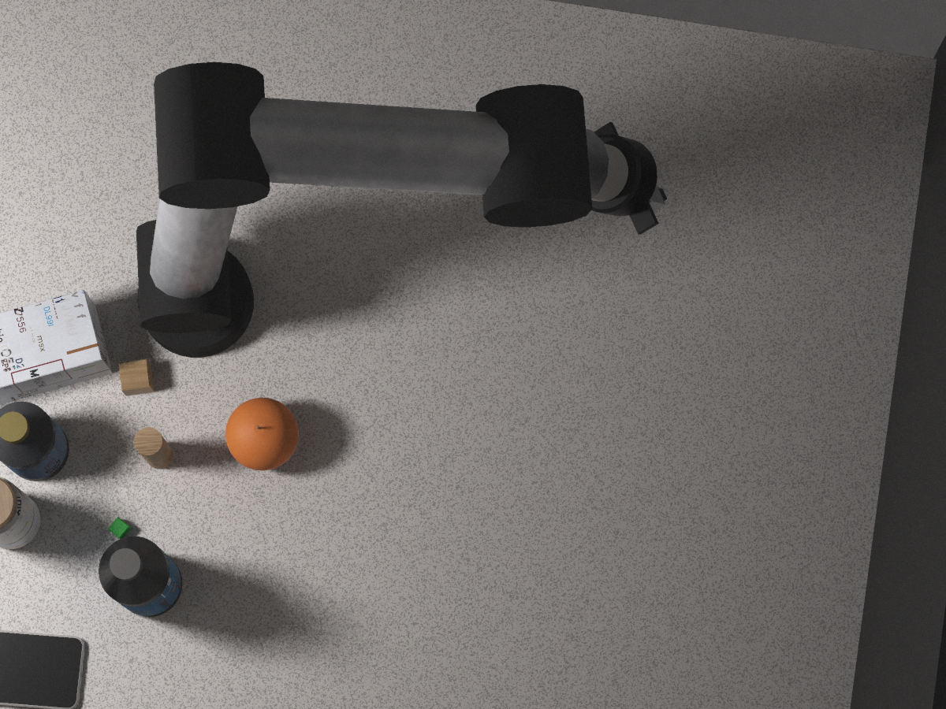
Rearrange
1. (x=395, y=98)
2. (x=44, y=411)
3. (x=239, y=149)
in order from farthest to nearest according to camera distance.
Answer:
(x=395, y=98) → (x=44, y=411) → (x=239, y=149)

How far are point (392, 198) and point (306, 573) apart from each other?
410mm

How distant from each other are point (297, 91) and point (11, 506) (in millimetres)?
553

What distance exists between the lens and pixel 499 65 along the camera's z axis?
8.798 ft

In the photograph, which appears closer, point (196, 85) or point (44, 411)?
point (196, 85)

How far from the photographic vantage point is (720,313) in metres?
2.624

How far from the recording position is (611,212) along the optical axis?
2.212 m

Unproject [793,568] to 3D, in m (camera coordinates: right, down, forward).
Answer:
(0.330, 0.220, 2.569)

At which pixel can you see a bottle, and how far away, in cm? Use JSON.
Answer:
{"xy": [31, 442], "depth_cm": 248.6}

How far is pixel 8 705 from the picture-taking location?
254.4cm

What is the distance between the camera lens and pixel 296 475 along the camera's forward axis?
259.3 centimetres

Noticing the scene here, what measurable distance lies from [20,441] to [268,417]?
9.85 inches

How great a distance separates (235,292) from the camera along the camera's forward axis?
2598 mm

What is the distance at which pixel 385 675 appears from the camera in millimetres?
2550

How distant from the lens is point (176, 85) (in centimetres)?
202.5

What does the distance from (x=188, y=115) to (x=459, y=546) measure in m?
0.718

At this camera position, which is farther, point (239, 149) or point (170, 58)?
point (170, 58)

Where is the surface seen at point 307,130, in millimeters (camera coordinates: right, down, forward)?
(-135, -183, 2036)
